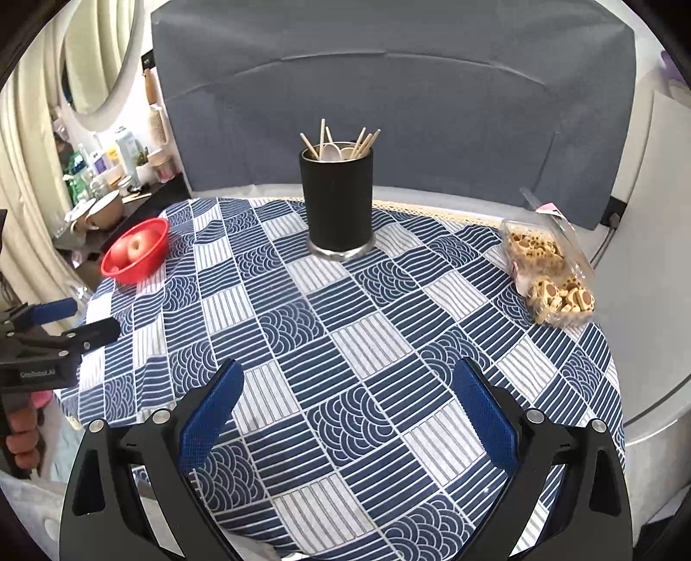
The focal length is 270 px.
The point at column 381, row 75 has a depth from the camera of 38.9 cm.
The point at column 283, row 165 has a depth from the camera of 58.8 cm.
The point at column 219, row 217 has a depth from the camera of 54.2 cm.
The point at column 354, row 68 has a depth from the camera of 38.7 cm.
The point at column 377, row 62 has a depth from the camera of 36.8 cm.
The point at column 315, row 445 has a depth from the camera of 23.7 cm.
